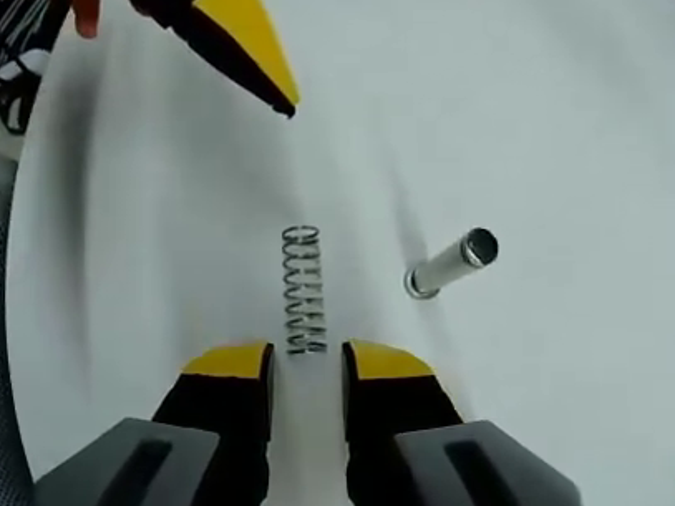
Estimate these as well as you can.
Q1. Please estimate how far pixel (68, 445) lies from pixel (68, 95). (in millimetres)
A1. About 210 millimetres.

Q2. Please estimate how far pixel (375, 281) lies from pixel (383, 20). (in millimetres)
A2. About 170 millimetres.

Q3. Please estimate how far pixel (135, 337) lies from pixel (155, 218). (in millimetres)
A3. About 57 millimetres.

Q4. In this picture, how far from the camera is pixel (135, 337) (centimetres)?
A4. About 13.3 centimetres.

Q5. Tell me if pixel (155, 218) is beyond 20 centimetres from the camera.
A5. Nope.

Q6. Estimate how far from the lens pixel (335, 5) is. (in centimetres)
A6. About 19.6 centimetres.

